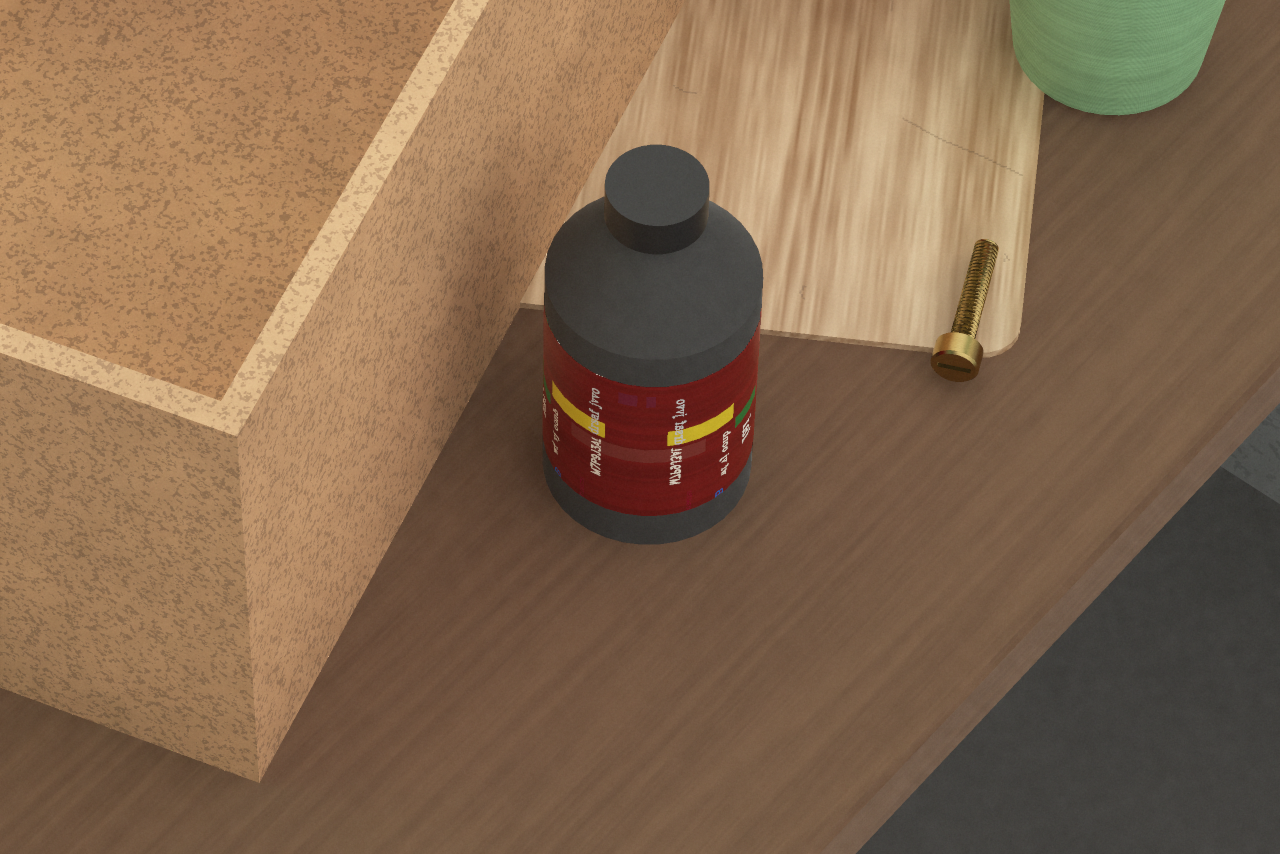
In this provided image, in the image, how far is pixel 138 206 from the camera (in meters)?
1.715

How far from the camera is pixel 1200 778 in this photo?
101.10 inches

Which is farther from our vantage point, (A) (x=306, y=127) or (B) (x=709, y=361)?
(A) (x=306, y=127)

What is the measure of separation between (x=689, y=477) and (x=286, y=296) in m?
0.184

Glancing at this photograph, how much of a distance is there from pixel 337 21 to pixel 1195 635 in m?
0.957

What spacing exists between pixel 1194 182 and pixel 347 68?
27.3cm

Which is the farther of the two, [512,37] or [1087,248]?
[1087,248]

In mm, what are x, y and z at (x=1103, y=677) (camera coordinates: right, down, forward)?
(221, 119, 2601)

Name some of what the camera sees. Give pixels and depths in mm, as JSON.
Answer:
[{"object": "bolt", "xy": [961, 341], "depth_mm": 1671}]

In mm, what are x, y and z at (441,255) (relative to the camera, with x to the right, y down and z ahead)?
(-58, -50, 1590)

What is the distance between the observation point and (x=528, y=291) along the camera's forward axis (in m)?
1.699

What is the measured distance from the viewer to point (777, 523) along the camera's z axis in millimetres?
1651

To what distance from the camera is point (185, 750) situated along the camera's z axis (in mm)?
1594

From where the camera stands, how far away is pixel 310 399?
151.0cm

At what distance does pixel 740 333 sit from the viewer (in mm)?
1582

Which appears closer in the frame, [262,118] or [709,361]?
[709,361]

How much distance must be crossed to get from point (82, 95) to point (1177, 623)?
3.285 ft

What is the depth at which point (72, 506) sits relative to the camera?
1516 millimetres
